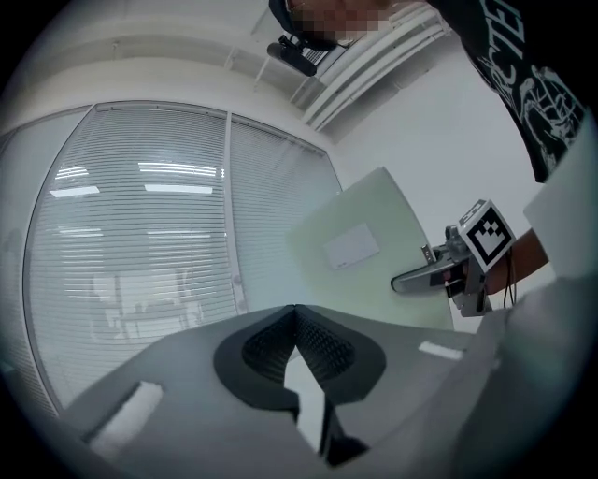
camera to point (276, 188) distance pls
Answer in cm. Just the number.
86.0
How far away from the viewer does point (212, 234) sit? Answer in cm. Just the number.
54.8
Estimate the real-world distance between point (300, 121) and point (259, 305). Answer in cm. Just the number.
195.0
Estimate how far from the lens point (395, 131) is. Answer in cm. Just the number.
116.3
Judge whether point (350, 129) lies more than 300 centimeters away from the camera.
No
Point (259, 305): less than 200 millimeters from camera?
No
